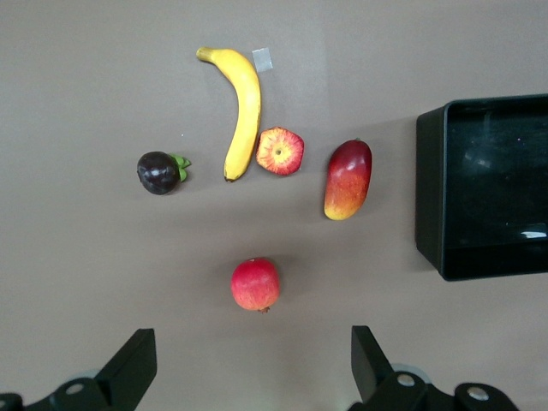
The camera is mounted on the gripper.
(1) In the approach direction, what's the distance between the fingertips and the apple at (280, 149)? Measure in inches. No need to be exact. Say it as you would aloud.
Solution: twelve inches
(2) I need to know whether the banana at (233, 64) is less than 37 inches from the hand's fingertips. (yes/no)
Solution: yes
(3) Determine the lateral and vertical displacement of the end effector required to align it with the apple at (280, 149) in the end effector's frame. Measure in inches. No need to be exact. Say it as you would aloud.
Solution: right: one inch, up: five inches
